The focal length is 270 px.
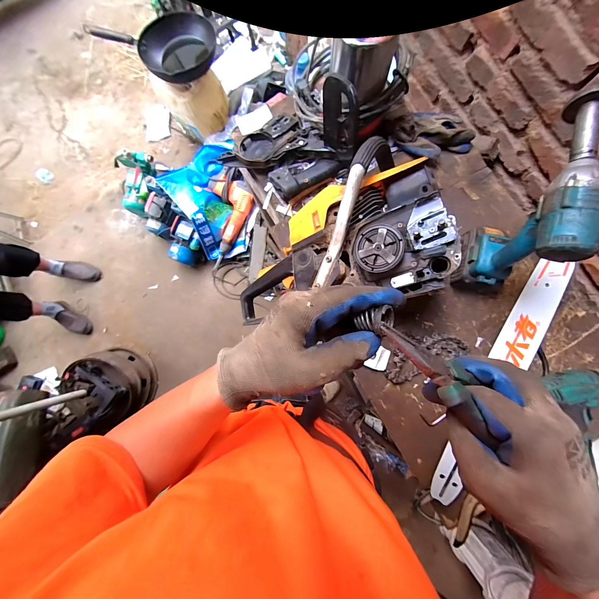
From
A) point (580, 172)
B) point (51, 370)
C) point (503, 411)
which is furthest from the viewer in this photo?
point (51, 370)

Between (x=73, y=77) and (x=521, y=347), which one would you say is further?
(x=73, y=77)

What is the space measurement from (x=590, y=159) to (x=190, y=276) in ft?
4.698

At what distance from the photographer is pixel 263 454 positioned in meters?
0.320

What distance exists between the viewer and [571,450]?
177 millimetres

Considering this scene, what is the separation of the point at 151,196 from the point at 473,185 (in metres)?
1.317

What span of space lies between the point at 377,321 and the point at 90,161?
220.8 cm

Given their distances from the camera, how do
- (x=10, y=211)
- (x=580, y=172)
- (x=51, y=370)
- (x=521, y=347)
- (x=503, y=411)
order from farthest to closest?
(x=10, y=211) → (x=51, y=370) → (x=521, y=347) → (x=580, y=172) → (x=503, y=411)

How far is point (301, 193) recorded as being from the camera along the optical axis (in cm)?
61.2

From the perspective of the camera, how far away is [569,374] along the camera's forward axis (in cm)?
49.1

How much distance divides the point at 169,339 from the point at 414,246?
1.393 m

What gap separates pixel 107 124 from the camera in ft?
5.581

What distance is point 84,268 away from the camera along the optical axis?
1.408m

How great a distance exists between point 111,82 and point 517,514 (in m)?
2.732

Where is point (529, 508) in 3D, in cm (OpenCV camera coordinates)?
(15.0, 13.6, 17.8)

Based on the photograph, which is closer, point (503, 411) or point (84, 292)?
point (503, 411)

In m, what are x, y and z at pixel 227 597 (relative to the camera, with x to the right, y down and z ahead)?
(-0.045, 0.185, 0.166)

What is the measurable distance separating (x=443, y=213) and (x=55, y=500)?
1.652 ft

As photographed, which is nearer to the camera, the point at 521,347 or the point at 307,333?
the point at 307,333

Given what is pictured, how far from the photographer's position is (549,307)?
53.9cm

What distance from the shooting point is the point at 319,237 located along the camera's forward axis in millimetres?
444

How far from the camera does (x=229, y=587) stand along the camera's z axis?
0.564 ft

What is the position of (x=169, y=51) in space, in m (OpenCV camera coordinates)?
(-0.530, -1.012, 1.113)
